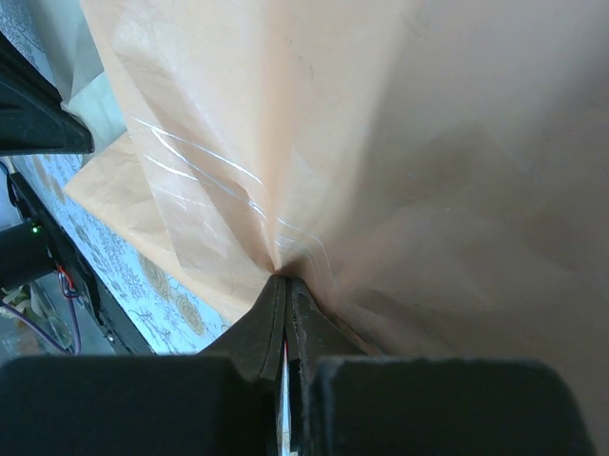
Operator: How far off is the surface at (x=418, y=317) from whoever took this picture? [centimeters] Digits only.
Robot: 11.2
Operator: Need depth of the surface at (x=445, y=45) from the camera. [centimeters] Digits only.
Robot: 8.0
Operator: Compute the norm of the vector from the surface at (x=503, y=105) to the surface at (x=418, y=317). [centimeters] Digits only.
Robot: 5.9
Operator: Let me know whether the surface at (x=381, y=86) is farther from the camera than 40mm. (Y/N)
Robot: Y
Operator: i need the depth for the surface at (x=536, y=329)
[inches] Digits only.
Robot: 3.6
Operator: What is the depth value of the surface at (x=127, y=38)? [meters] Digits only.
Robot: 0.136
